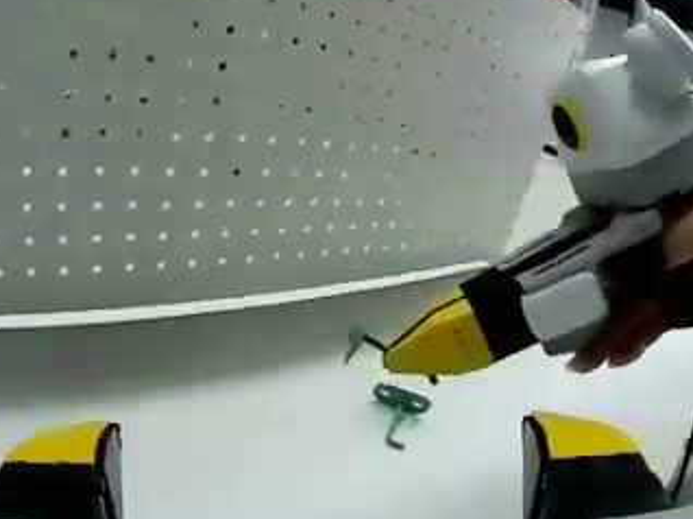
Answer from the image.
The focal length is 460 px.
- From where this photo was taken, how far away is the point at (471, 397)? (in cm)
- I'd estimate 37.3 cm.
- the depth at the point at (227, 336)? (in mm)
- 369 mm from the camera.
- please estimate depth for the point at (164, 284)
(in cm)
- 35.1 cm.
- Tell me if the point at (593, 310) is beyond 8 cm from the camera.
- Yes
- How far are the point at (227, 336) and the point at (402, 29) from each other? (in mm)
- Just about 294 mm.
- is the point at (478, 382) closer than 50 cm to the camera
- Yes
